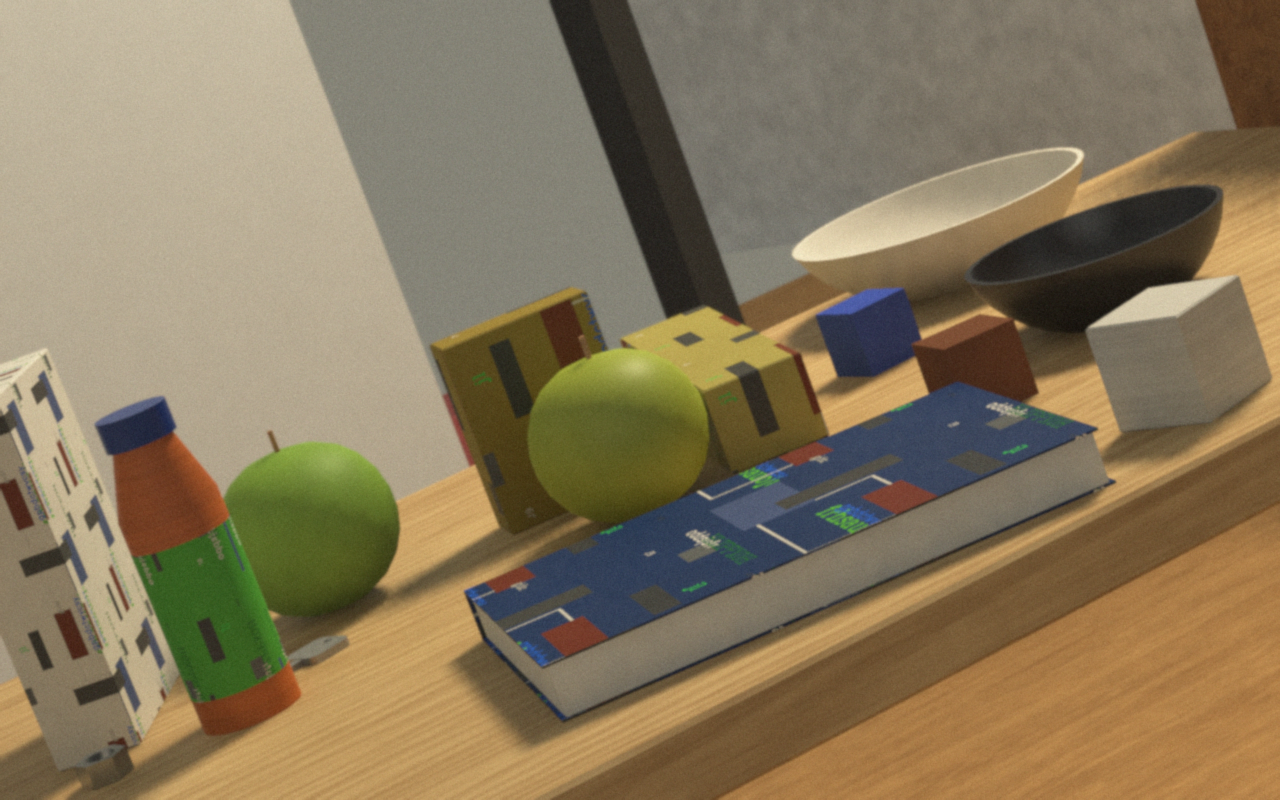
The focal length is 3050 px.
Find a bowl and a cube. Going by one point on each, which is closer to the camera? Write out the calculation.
Bowl: at (1093, 240), depth ≈ 142.0 cm
Cube: at (977, 358), depth ≈ 127.1 cm
Comparison: 127.1 < 142.0
Closer: cube
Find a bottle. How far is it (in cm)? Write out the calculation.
Location: (195, 573)
Opposite edges: (127, 406), (257, 723)
Size in the image = √((257 − 127)² + (723 − 406)²) = 343 px
Real size ≈ 13.7 cm
Depth = focal length × real size ÷ size in the image = 3050 × 13.7 ÷ 343 = 121.8 cm
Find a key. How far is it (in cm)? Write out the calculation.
Location: (318, 651)
Opposite edges: (291, 664), (346, 637)
Size in the image = √((346 − 291)² + (664 − 637)²) = 61 px
Real size ≈ 2.6 cm
Depth = focal length × real size ÷ size in the image = 3050 × 2.6 ÷ 61 = 130.0 cm
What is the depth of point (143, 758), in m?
1.234
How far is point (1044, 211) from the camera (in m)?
1.513
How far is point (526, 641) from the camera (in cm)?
111.0
